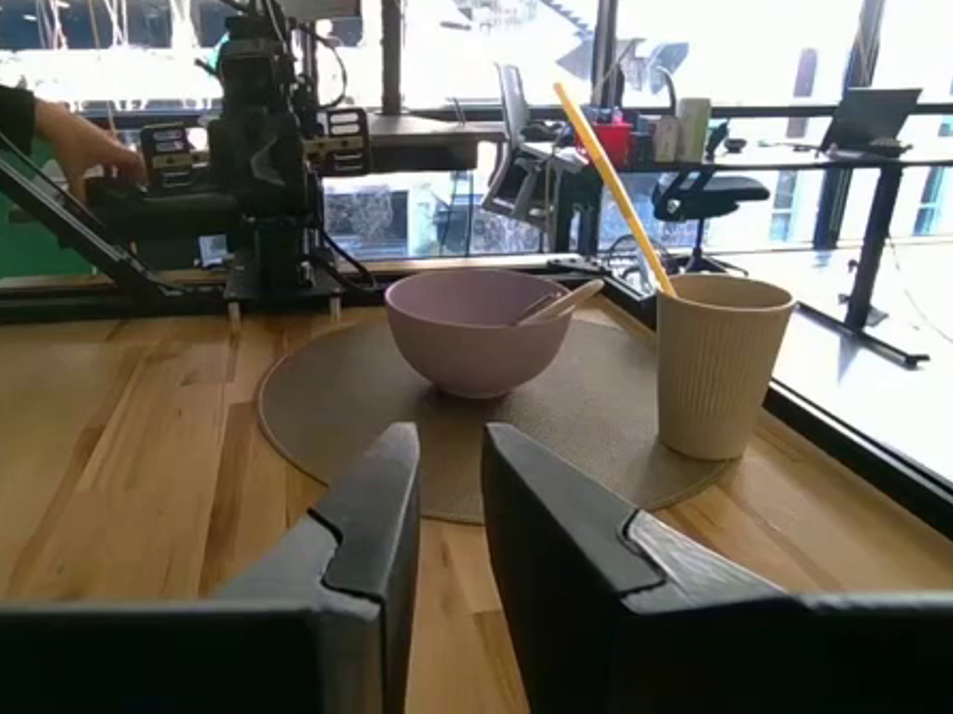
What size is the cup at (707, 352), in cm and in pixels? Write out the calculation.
Actual size ≈ 12.3 cm
Edges: (675, 451), (733, 277)
Apparent size = √((733 - 675)² + (451 - 277)²) = 183 px
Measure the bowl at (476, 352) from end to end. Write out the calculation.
Actual size ≈ 12.6 cm
Edges: (393, 333), (566, 333)
Apparent size = 566 - 393 = 173 px
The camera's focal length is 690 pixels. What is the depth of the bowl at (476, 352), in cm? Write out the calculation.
Distance from the camera = focal length × actual size / apparent size = 690 × 12.6 / 173 = 50.3 cm
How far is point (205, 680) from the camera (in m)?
0.03
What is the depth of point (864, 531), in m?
0.38
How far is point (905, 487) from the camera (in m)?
0.41
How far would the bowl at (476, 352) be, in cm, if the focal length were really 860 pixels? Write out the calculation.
Distance from the camera = focal length × actual size / apparent size = 860 × 12.6 / 173 = 62.6 cm
